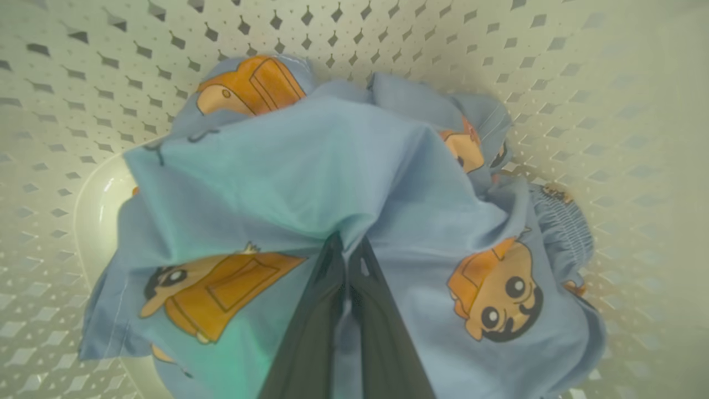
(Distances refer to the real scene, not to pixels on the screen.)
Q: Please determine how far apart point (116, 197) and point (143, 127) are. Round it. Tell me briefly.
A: Looks like 4 cm.
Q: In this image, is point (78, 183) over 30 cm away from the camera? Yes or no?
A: No.
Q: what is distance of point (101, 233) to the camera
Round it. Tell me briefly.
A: Looks like 13 cm.
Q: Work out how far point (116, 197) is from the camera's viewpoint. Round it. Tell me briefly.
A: Somewhere near 14 cm.
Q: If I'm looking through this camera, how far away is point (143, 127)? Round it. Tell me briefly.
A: Point (143, 127) sits about 12 cm away.
